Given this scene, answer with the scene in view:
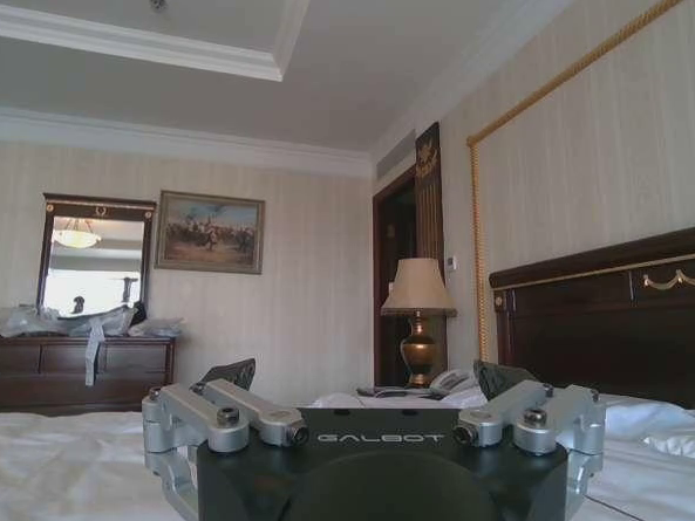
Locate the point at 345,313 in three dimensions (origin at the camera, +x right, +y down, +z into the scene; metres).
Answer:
(-0.020, 0.449, 3.913)

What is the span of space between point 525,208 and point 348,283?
2013mm

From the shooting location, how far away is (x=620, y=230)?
66.18 inches

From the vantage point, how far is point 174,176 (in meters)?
3.644

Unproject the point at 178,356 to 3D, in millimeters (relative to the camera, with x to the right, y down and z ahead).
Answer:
(-1273, 726, 3439)

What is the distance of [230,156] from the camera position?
381.5cm

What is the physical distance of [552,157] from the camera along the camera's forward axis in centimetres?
203.4

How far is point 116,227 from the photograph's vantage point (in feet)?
11.157

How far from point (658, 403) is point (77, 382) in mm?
2970

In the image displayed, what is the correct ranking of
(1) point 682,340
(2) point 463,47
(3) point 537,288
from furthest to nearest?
(2) point 463,47 > (3) point 537,288 > (1) point 682,340

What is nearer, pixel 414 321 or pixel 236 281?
pixel 414 321

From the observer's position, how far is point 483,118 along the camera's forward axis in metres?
2.567

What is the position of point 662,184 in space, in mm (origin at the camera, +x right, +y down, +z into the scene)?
(1057, -256, 1537)

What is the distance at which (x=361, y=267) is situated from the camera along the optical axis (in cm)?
402.7

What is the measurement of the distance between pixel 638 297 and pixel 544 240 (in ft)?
1.826

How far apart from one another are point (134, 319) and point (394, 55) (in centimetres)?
243.0

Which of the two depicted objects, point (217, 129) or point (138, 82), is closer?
point (138, 82)

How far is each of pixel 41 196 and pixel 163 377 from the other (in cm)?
166.1

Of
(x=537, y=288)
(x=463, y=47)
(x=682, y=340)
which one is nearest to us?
(x=682, y=340)

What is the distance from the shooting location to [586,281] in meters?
1.757

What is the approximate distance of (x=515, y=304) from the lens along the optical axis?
215.0 cm

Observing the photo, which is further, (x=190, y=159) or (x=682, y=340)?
(x=190, y=159)

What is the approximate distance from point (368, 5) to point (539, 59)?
0.883 meters
